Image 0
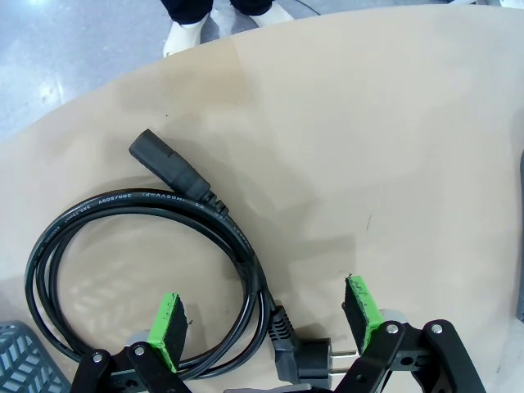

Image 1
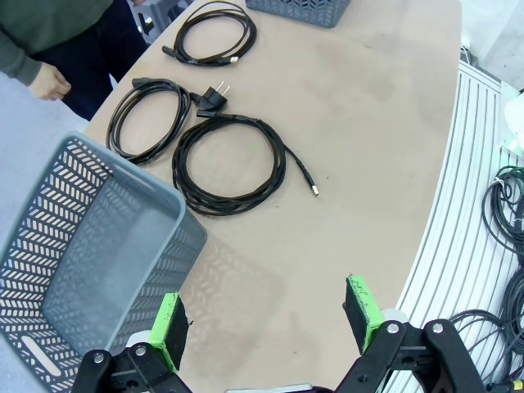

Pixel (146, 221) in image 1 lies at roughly 41.5 centimeters from the camera.
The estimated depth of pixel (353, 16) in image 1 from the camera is 51.4 centimeters.
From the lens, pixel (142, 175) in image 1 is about 30.5 centimeters away.
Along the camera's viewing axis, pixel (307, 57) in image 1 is 48.4 centimeters out.
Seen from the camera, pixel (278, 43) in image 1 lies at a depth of 50.0 centimeters.
